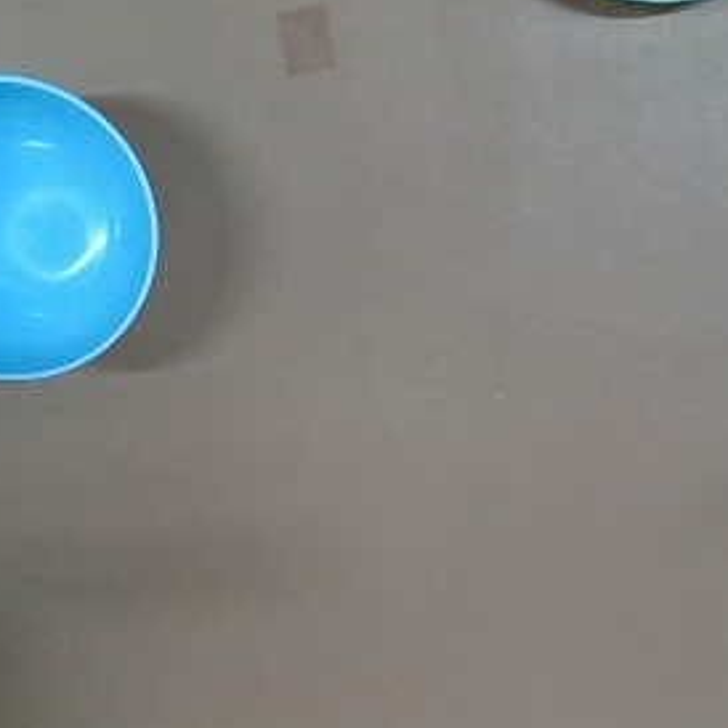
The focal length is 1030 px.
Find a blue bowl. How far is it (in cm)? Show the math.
Pixel: (1, 211)
Edge pixels: (5, 75), (5, 378)
Size in pixels = 378 − 75 = 303 px
Real size ≈ 13.4 cm
Depth = focal length × real size / size in pixels = 1030 × 13.4 / 303 = 45.6 cm
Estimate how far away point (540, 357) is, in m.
0.529
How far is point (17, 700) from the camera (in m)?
0.552
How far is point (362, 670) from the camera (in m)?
0.557
